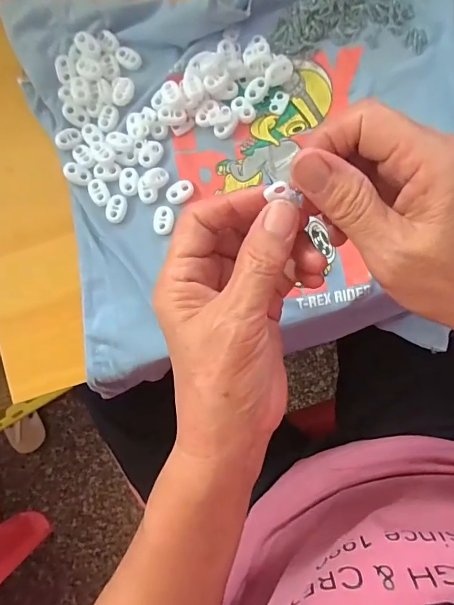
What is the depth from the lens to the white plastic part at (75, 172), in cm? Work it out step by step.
Edges: (63, 166), (90, 181)
Actual size across the line of sight ~ 2.4 cm
Size in pixels = sqrt((90 - 63)**2 + (181 - 166)**2) = 31 px
Focal length ~ 420 px
Distance = focal length * actual size / size in pixels = 420 * 2.4 / 31 = 32.5 cm
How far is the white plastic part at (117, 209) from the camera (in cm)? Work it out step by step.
Edges: (116, 194), (116, 223)
Actual size across the line of sight ~ 2.4 cm
Size in pixels = 223 - 194 = 29 px
Distance = focal length * actual size / size in pixels = 420 * 2.4 / 29 = 34.8 cm
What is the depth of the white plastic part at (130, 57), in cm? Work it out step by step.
Edges: (116, 50), (140, 67)
Actual size across the line of sight ~ 2.4 cm
Size in pixels = sqrt((140 - 116)**2 + (67 - 50)**2) = 29 px
Distance = focal length * actual size / size in pixels = 420 * 2.4 / 29 = 34.8 cm
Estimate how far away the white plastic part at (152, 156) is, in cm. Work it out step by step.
Edges: (149, 140), (149, 168)
Actual size across the line of sight ~ 2.2 cm
Size in pixels = 168 - 140 = 28 px
Distance = focal length * actual size / size in pixels = 420 * 2.2 / 28 = 33.0 cm
